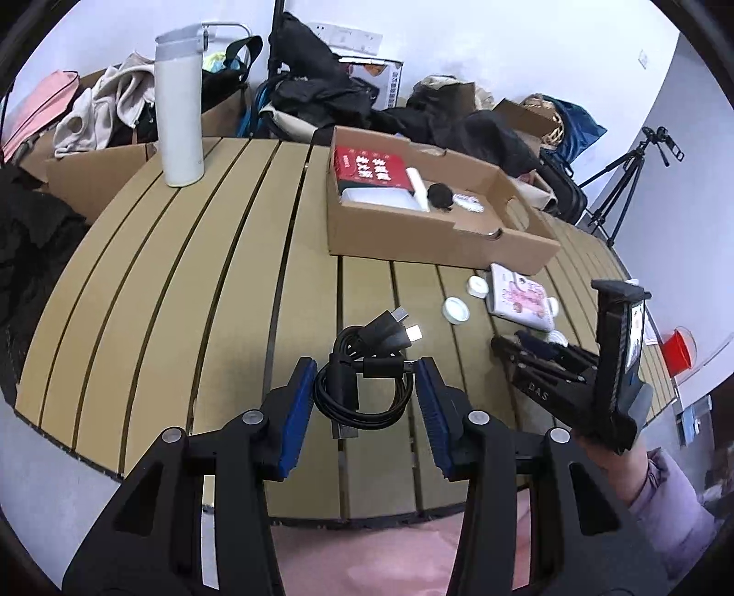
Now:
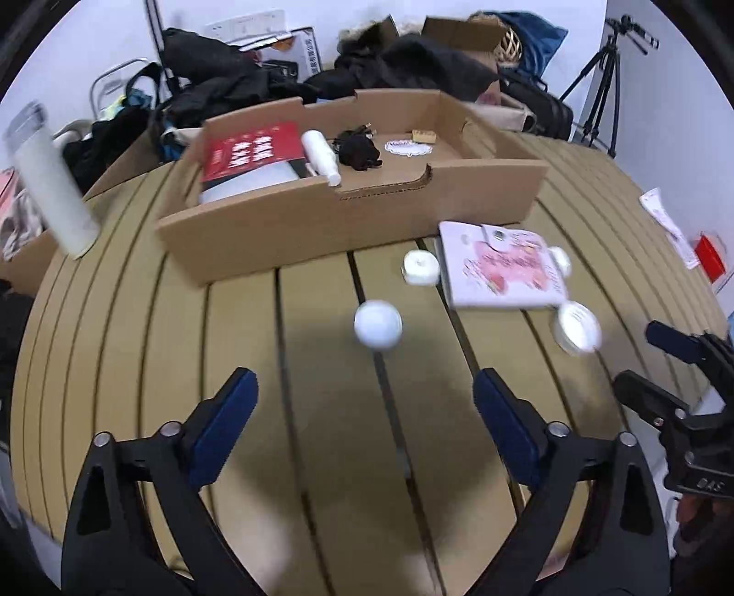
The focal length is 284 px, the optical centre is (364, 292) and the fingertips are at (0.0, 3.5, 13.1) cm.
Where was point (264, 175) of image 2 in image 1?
[392, 195]
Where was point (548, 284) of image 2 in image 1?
[545, 317]
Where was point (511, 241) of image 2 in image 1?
[528, 286]
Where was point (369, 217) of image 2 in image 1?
[457, 248]
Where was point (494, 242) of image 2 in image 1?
[519, 284]
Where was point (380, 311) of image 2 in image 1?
[459, 304]
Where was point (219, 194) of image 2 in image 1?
[361, 197]
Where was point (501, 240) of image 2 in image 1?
[522, 284]
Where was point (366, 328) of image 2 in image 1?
[451, 312]
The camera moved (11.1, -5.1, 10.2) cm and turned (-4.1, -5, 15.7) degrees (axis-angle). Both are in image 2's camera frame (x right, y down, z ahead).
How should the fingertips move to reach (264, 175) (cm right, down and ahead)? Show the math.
Match in image 1: (392, 195)
Lens distortion: too large to triangulate
Depth by eye ~ 21.3 cm
Right of the camera ~ -8.4 cm
Down from the camera ~ -9.8 cm
From the fingertips = (right, down, depth) - fingertips = (-8.4, -9.8, 21.3) - (0.0, 3.5, 13.1) = (-8.4, -13.3, 8.2) cm
If I closed now, would that point be between the fingertips? no
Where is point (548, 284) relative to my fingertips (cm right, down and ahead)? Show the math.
Match in image 1: (545, 317)
Lens distortion: too large to triangulate
Depth by eye ~ 18.7 cm
Right of the camera ~ 14.4 cm
Down from the camera ~ -0.6 cm
From the fingertips = (right, down, depth) - fingertips = (14.4, -0.6, 18.7) - (0.0, 3.5, 13.1) = (14.4, -4.1, 5.6) cm
If I closed now, would that point be between the fingertips? no
